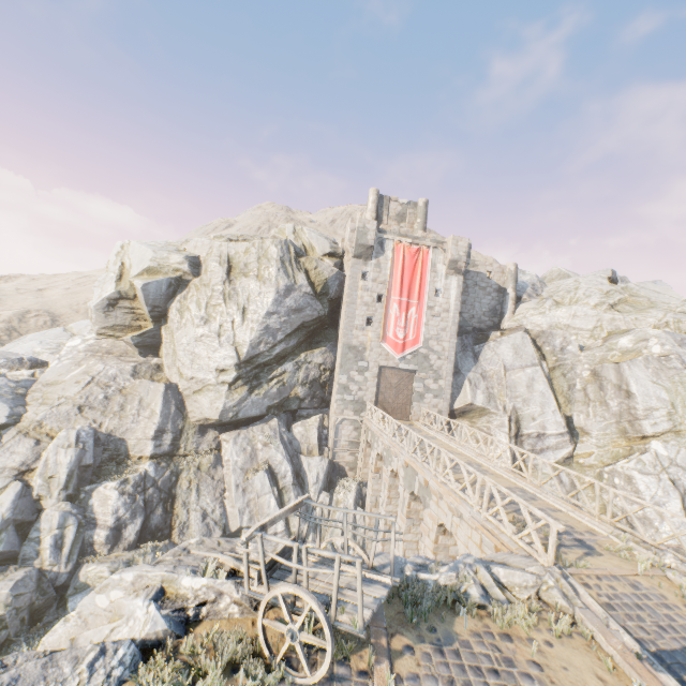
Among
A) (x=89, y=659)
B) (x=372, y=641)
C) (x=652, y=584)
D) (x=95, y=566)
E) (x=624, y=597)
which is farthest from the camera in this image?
(x=95, y=566)

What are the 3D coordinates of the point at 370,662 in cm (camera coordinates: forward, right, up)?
(502, 40, -468)

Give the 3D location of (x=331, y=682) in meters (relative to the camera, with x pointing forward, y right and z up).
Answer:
(4.71, -0.15, -4.66)

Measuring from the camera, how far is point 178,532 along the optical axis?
1981 cm

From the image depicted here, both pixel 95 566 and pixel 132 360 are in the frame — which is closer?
pixel 95 566

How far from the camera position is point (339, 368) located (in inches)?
1005

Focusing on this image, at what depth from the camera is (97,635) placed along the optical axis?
200 inches

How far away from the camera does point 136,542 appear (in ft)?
60.3

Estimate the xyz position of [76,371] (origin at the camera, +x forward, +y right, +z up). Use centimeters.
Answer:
(2416, -1876, -200)

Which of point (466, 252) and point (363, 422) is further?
point (466, 252)

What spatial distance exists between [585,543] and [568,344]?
74.0ft

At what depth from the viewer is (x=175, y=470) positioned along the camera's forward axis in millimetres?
21562

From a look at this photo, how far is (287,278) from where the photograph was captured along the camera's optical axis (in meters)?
25.6

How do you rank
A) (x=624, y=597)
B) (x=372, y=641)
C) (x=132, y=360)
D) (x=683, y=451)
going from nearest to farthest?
(x=372, y=641), (x=624, y=597), (x=683, y=451), (x=132, y=360)

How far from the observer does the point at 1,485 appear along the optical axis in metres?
18.0

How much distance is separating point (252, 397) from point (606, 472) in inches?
939

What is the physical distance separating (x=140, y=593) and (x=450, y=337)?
2497 centimetres

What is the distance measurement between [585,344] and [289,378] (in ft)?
77.8

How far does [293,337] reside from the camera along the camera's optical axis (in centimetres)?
2583

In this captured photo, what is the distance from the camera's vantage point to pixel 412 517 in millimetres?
16312

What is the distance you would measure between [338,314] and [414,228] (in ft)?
37.6

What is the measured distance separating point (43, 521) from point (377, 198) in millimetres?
31942

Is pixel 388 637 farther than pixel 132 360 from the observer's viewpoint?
No
